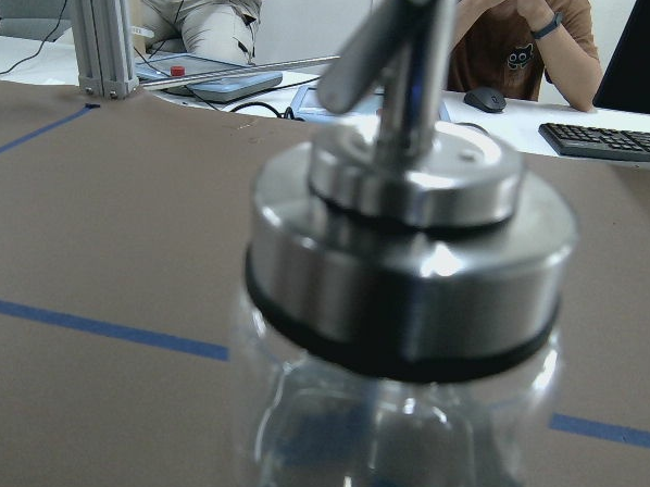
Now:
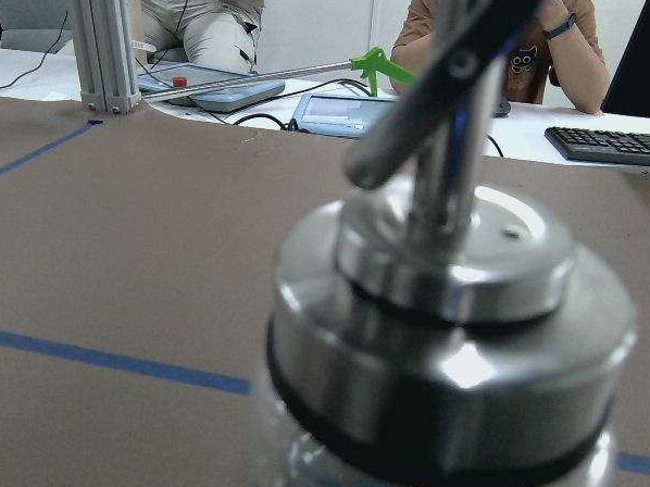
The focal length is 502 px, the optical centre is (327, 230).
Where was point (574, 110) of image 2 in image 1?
[568, 107]
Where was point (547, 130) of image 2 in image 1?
[541, 126]
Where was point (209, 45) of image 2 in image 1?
[207, 36]
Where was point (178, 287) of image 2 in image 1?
[172, 262]
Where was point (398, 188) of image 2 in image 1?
[370, 125]
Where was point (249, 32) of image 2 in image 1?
[248, 24]
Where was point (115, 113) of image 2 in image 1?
[112, 98]
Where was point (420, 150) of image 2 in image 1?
[384, 81]
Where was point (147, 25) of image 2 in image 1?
[146, 16]
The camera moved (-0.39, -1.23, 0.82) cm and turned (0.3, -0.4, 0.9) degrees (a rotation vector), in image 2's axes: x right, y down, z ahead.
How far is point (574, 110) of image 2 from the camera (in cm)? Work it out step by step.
In image 1: (568, 107)
Lens distortion: small
Without the rotation = (568, 107) rotated by (-0.3, 0.4, -0.9) degrees = (570, 106)
Shift in x = 570 - 574 = -4 px, too small to triangulate
Depth ≈ 117.7 cm
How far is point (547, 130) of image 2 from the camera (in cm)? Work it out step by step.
In image 1: (541, 126)
Lens distortion: small
Without the rotation = (541, 126) rotated by (-0.3, 0.4, -0.9) degrees = (543, 125)
Shift in y = 125 - 130 = -5 px, too small to triangulate
Depth ≈ 98.6 cm
